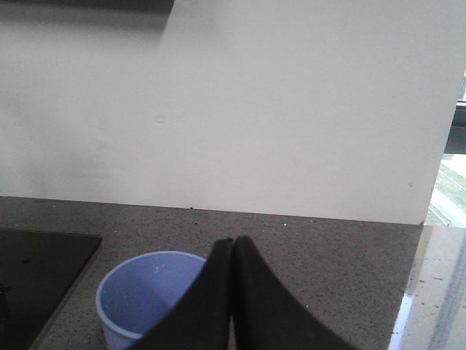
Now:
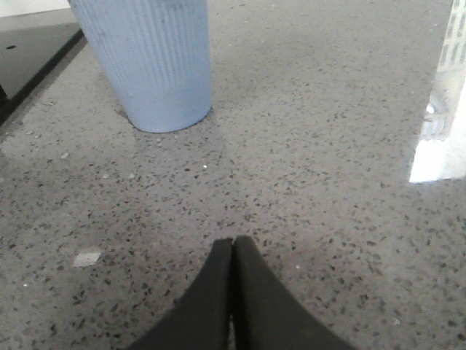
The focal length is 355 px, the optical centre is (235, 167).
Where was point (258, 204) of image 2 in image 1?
out of view
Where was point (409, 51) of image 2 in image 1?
out of view
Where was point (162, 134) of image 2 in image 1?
out of view
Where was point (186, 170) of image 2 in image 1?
out of view
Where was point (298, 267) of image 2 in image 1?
out of view
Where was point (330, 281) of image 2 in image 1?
out of view
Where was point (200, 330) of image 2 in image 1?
on the gripper
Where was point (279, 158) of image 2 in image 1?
out of view
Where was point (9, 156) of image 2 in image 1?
out of view
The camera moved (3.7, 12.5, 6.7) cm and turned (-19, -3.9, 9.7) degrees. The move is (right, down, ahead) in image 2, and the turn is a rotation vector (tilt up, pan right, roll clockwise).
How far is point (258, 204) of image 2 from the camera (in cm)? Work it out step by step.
Match in image 1: out of view, so can't triangulate
Depth ≈ 16.9 cm
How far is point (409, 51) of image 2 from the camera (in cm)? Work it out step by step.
Match in image 1: out of view, so can't triangulate
Depth ≈ 27.5 cm
